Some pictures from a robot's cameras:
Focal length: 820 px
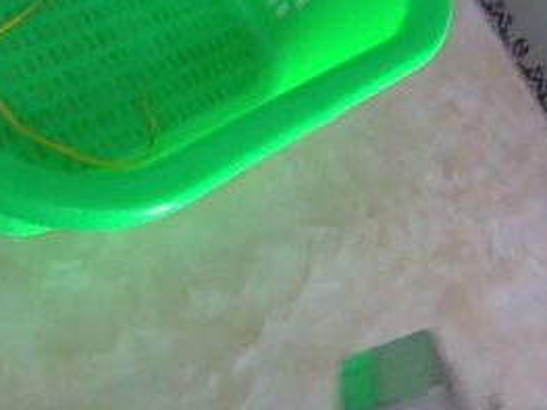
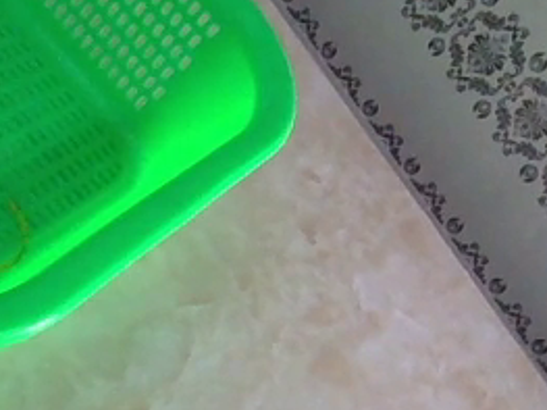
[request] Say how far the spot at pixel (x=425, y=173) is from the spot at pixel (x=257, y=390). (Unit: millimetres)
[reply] 307 mm
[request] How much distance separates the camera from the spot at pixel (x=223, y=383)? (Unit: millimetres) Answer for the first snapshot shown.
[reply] 341 mm
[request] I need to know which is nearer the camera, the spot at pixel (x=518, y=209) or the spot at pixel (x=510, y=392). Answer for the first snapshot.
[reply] The spot at pixel (x=510, y=392)
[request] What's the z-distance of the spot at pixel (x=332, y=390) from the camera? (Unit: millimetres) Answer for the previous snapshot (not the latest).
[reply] 366 mm
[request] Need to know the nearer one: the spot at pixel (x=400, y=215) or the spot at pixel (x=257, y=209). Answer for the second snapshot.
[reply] The spot at pixel (x=257, y=209)
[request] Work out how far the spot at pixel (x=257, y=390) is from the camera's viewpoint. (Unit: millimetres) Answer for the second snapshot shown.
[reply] 420 mm
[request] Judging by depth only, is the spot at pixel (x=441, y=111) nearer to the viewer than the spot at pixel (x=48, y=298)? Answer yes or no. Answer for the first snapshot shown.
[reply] No
